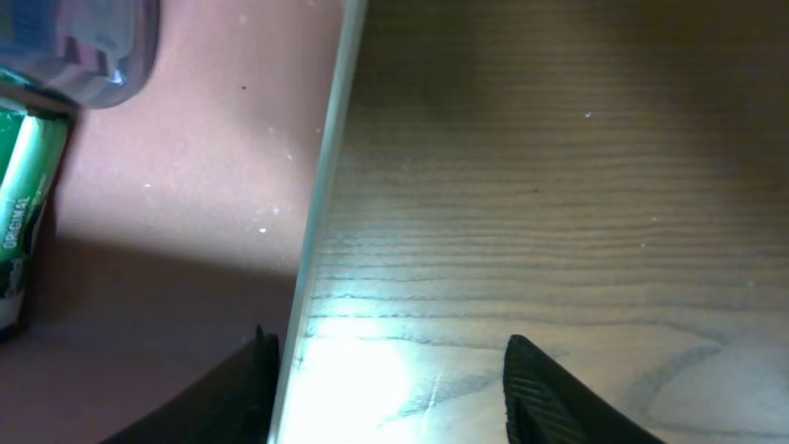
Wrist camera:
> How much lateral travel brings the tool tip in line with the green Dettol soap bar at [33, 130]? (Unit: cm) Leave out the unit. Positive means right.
-12.7
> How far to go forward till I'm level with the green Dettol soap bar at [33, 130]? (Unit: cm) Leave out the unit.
6.8
